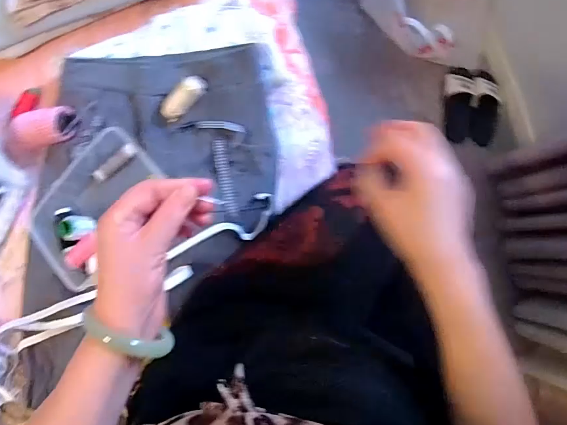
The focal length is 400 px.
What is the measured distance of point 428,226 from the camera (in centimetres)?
31.2

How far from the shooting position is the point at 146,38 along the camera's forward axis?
481 millimetres

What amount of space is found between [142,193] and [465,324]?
275 mm

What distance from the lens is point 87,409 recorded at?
0.822 ft

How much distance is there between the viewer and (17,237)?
47.1 centimetres

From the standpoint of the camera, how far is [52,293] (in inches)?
17.24

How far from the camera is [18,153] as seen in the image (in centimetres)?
47.3

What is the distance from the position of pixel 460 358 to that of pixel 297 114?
354 mm

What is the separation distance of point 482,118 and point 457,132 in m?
0.093

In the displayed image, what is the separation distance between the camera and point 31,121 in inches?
17.08

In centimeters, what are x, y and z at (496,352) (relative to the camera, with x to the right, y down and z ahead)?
(18.2, 11.2, 29.2)

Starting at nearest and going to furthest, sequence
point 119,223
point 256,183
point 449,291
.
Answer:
point 119,223, point 449,291, point 256,183

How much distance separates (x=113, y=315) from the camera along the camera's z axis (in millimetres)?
267

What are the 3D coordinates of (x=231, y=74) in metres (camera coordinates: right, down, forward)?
(-0.061, -0.168, 0.465)

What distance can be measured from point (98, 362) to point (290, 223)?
276mm

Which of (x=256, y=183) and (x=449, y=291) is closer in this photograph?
(x=449, y=291)

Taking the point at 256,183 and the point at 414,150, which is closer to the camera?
the point at 414,150

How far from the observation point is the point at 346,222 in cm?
44.6

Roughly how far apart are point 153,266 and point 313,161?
313 millimetres

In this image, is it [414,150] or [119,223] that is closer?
[119,223]

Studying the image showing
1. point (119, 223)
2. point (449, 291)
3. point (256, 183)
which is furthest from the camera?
point (256, 183)

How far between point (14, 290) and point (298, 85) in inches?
19.24

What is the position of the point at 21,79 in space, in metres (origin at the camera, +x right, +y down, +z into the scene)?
(-0.393, -0.222, 0.500)
